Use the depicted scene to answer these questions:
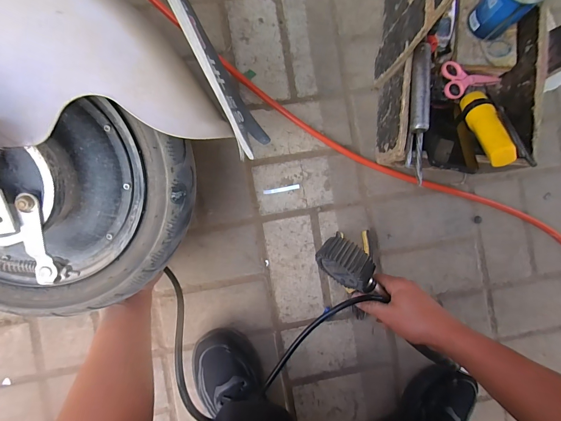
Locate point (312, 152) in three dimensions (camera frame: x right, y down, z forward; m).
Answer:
(0.058, -0.103, 0.521)

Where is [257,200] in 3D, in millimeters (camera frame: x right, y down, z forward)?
(-40, -18, 514)

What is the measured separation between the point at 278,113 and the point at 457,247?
40.7 centimetres

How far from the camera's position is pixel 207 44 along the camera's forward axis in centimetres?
39.9

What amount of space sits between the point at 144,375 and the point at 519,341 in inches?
24.75

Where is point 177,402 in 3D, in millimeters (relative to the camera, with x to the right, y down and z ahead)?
(-177, 332, 503)

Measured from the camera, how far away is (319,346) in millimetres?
521

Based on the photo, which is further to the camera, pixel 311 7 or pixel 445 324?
pixel 311 7

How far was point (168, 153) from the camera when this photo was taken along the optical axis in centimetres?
32.6

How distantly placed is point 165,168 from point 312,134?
0.931ft

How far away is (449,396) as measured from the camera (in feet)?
1.557

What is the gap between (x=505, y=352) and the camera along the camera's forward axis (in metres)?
0.307

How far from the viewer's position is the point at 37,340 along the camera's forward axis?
0.492 meters

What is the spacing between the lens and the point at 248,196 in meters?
0.512

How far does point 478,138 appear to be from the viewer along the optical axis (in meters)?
0.431

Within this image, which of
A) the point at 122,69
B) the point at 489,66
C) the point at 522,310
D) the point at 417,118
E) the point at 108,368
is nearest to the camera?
the point at 122,69

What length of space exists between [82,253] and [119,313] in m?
0.091

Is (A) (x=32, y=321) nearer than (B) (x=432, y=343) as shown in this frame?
No

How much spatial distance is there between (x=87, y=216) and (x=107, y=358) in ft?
0.540

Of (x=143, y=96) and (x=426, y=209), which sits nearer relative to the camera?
(x=143, y=96)

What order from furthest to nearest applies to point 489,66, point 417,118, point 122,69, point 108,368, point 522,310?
point 522,310 → point 489,66 → point 417,118 → point 108,368 → point 122,69

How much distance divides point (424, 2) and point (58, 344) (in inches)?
29.54

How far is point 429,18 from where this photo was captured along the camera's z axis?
36.0 cm
